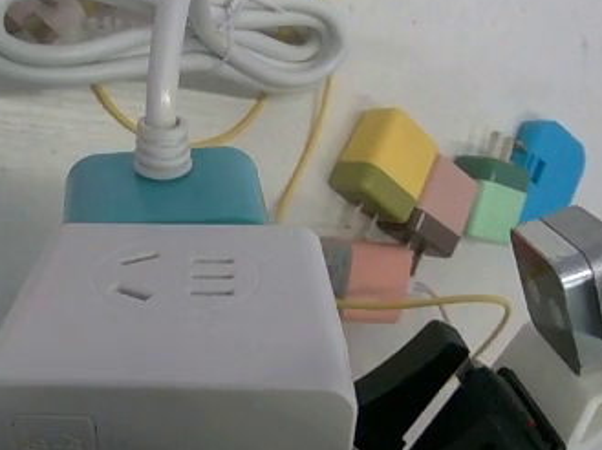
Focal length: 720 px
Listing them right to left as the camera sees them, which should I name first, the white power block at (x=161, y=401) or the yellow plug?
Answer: the yellow plug
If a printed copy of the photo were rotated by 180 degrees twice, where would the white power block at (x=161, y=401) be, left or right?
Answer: left
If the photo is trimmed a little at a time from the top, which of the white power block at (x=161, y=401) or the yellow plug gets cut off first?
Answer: the yellow plug
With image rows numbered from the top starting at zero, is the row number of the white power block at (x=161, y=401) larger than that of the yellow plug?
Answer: yes
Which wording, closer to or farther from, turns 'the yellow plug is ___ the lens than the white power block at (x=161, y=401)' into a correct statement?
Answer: farther from
